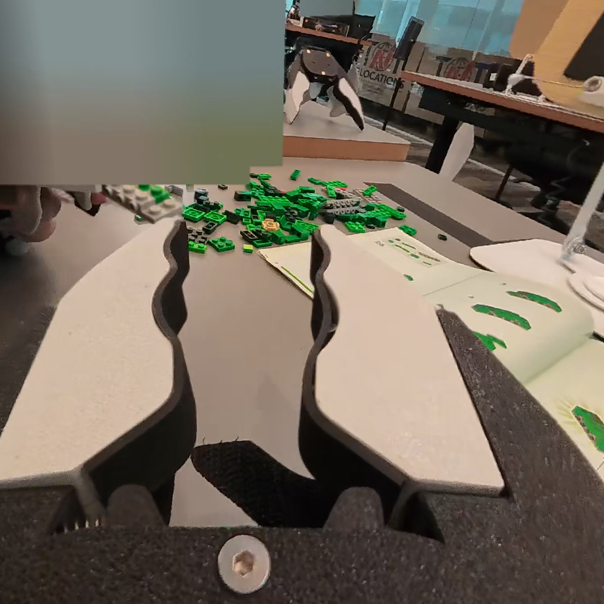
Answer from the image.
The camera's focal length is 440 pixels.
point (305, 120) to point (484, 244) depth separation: 22.9 centimeters
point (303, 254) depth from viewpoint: 37.1 centimeters
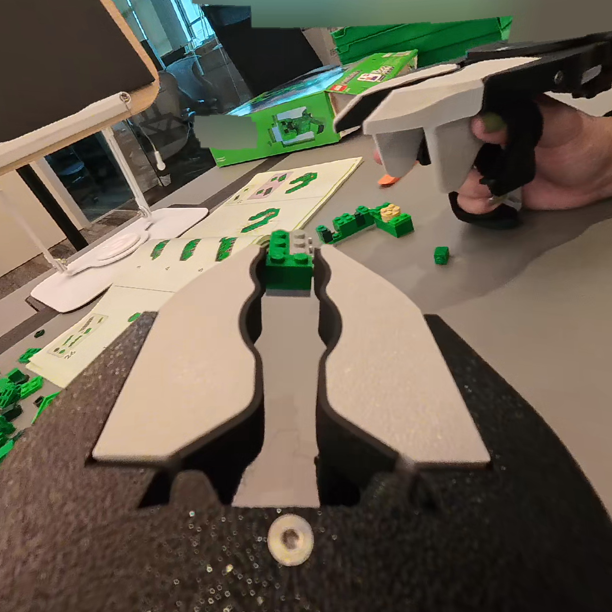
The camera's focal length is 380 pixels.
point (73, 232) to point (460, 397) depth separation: 135.6 centimeters
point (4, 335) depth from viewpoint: 41.4 centimeters
